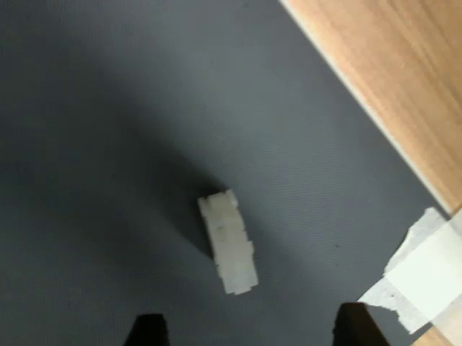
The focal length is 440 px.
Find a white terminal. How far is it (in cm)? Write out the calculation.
Pixel: (229, 242)
Opposite edges: (211, 248), (247, 237)
Size in the image = √((247 - 211)² + (248 - 237)²) = 38 px
Actual size ≈ 1.2 cm
Depth = focal length × actual size / size in the image = 440 × 1.2 / 38 = 13.9 cm
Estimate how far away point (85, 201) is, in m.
0.15
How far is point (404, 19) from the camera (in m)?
0.15
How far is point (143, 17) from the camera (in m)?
0.14
